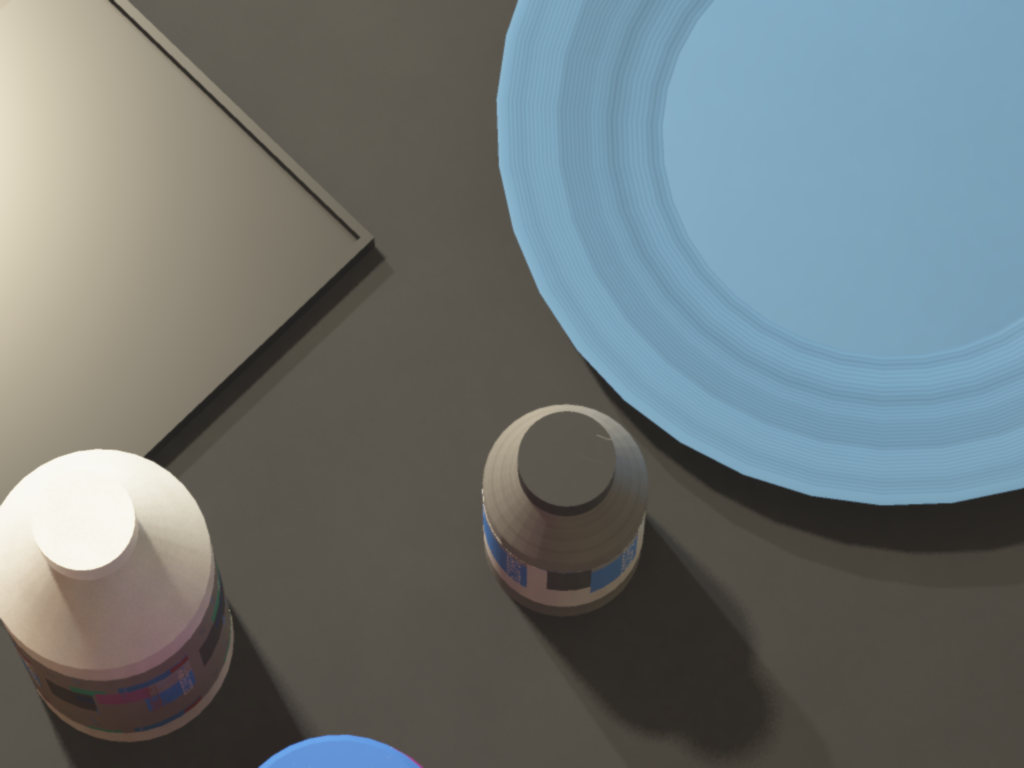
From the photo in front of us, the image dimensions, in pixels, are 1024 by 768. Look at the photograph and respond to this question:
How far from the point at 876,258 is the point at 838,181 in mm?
29

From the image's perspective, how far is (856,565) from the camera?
58.28 inches

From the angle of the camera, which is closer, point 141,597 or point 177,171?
point 141,597

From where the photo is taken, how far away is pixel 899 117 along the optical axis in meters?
1.517

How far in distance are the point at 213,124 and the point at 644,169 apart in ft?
0.475

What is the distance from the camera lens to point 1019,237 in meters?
1.506

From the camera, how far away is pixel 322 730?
4.809 feet

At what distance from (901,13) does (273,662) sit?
30.4 centimetres

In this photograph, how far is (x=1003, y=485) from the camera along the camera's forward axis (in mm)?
1464

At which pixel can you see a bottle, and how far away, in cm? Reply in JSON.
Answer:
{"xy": [564, 509], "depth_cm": 138.0}

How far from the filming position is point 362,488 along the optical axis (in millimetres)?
1487

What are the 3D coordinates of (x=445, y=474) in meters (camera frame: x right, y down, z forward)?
(-0.022, 0.030, 1.489)

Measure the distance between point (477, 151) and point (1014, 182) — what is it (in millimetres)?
179

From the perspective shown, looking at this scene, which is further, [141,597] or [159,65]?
[159,65]

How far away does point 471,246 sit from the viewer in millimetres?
1509

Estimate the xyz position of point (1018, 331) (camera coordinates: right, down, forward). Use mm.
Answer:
(167, -17, 1496)

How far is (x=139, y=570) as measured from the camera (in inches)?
52.62
